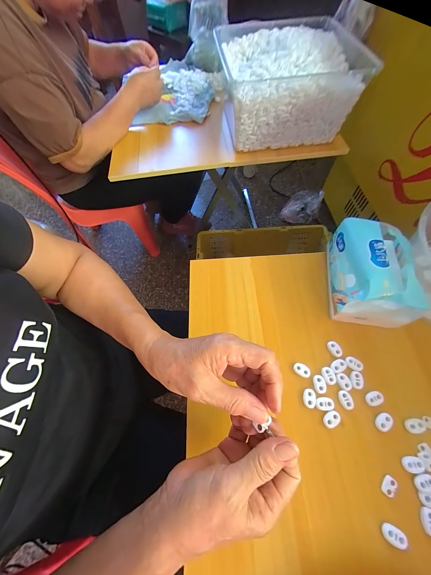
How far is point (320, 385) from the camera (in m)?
0.281
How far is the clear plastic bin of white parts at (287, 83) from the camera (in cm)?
52.5
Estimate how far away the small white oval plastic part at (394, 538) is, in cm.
21.7
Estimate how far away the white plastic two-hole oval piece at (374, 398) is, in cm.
27.1
